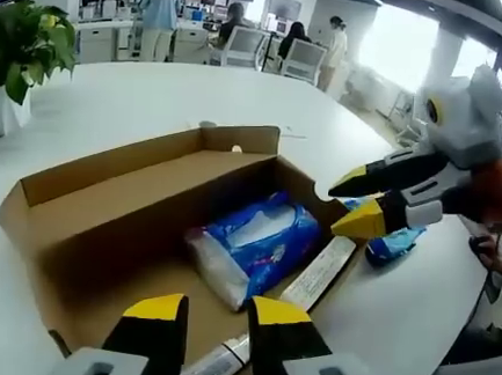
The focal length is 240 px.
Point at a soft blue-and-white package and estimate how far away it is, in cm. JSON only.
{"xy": [245, 252], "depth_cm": 22.4}
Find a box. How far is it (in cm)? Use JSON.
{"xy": [95, 223], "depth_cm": 17.4}
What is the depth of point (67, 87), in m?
0.593
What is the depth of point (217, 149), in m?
0.387
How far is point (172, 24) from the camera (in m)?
2.168
